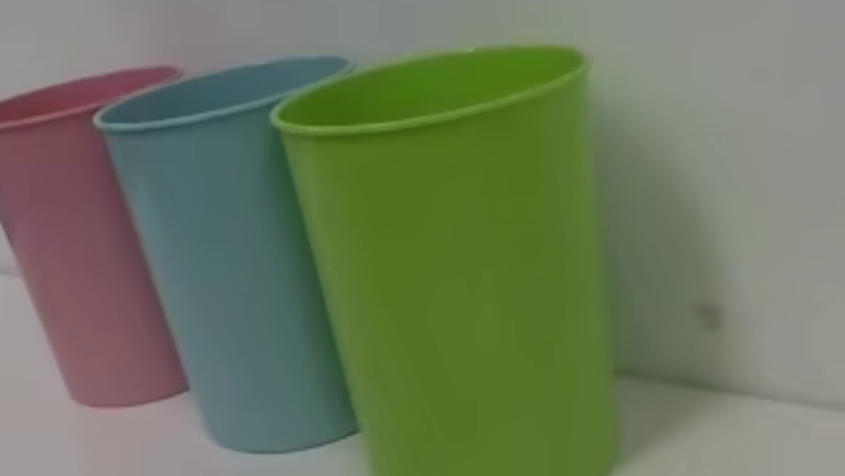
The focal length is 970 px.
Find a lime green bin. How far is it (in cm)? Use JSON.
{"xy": [454, 240], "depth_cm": 45.6}
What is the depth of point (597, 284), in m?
0.517
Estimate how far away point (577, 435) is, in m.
0.522
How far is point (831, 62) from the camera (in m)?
0.488
